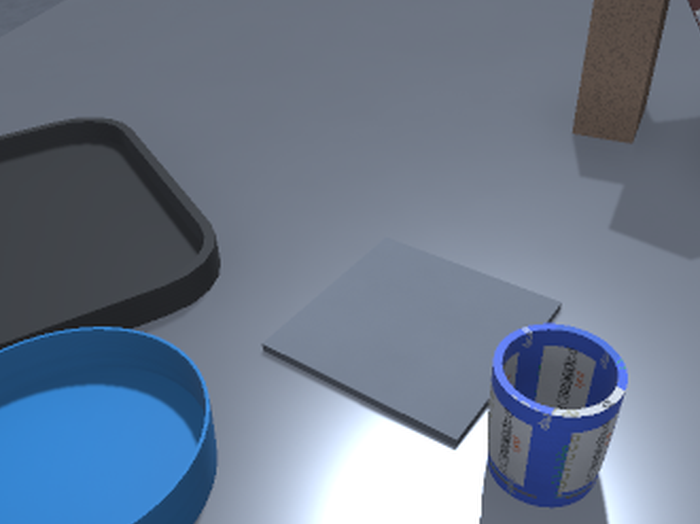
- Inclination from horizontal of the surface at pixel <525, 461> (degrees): 88 degrees
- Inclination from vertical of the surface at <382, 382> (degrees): 90 degrees
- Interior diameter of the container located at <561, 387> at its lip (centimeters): 3.1 cm
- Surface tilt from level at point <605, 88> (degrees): 90 degrees
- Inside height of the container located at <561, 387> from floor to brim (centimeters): 3.7 cm
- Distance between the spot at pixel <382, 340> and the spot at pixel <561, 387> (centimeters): 6.7 cm
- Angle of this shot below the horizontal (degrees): 36 degrees
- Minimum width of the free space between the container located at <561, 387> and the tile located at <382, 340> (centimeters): 0.7 cm
